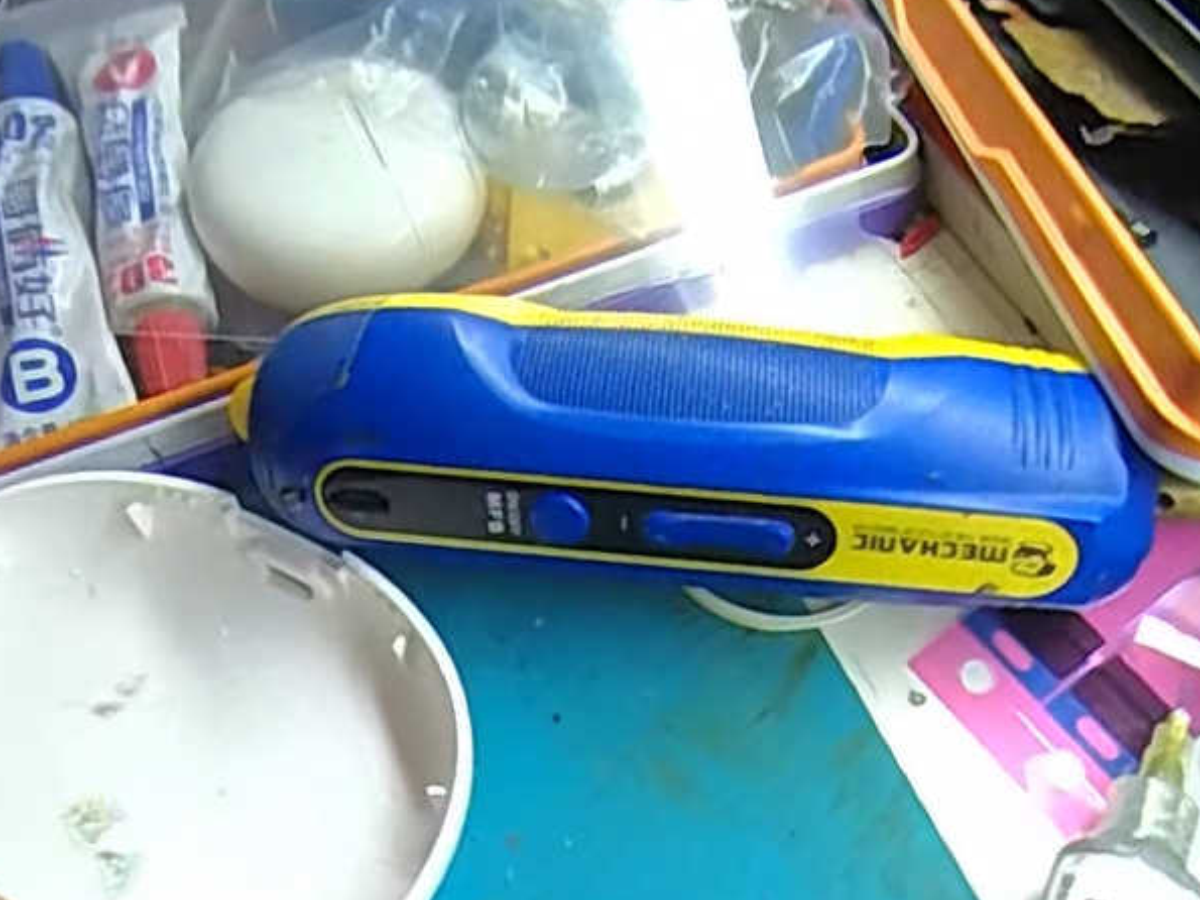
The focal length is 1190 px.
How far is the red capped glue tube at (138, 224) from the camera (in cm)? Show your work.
Edge pixels: (128, 14), (170, 390)
Physical span ≈ 6.2 cm
Span in pixels = √((170 − 128)² + (390 − 14)²) = 378 px
Distance from the camera = focal length × physical span / span in pixels = 1190 × 6.2 / 378 = 19.5 cm
